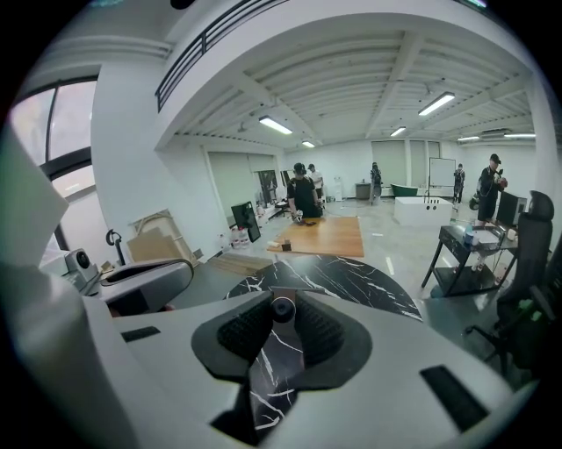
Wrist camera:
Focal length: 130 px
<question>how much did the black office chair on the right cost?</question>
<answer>can't tell from the photo</answer>
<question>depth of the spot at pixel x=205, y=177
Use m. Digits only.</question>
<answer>2.94</answer>
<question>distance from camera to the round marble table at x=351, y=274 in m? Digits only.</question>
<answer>0.58</answer>
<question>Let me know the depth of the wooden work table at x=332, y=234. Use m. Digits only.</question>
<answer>1.59</answer>
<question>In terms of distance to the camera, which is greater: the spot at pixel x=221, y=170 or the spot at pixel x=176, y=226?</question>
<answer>spot at pixel x=221, y=170</answer>
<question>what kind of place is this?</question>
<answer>it looks like a big white-walled workshop or office space with a balcony railing above.</answer>
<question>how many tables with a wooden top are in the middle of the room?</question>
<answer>there's just one.</answer>
